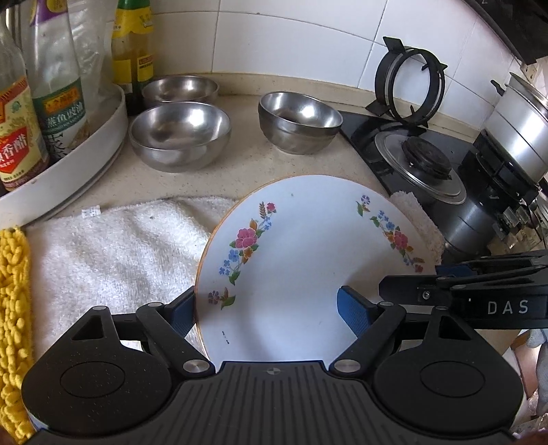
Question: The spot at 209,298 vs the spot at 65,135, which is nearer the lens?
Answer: spot at 209,298

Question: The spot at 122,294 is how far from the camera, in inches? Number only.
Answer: 6.5

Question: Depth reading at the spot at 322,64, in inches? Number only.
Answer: 17.2

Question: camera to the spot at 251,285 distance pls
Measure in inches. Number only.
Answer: 5.5

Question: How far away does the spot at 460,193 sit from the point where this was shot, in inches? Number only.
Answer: 14.3

